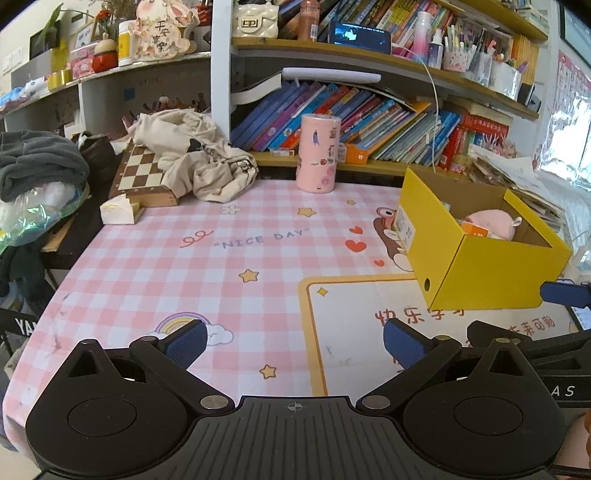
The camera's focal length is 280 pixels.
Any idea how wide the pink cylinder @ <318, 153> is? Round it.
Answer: 9 centimetres.
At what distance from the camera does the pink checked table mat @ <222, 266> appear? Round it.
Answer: 37 centimetres.
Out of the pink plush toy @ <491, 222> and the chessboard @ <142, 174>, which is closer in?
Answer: The pink plush toy.
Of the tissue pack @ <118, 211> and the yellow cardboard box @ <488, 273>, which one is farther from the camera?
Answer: The tissue pack.
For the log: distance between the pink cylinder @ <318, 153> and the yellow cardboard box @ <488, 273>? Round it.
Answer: 39 centimetres.
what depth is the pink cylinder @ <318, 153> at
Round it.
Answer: 53 centimetres.
